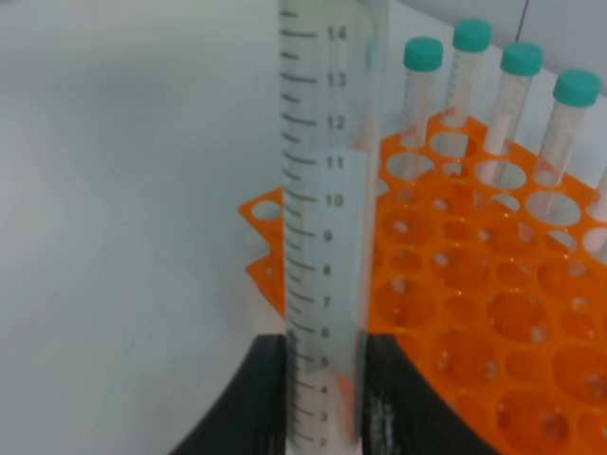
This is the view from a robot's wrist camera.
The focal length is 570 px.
1. I need to know: is the graduated test tube at x=327, y=209 over 9 inches from the camera?
No.
2. Quick one: depth of the test tube rack at x=474, y=314 in inches? No need to be exact.
11 inches.
3. depth of point x=398, y=292
[inches] No need to be exact.
12 inches.
4. Out of point x=582, y=301 and point x=589, y=118, which is closer in?
Point x=582, y=301.
5. How far away from the viewer does point x=179, y=413 sit in inches? No need to be exact.
11 inches.
6. Estimate depth: point x=339, y=414. [inches] No need to be exact.
4 inches.
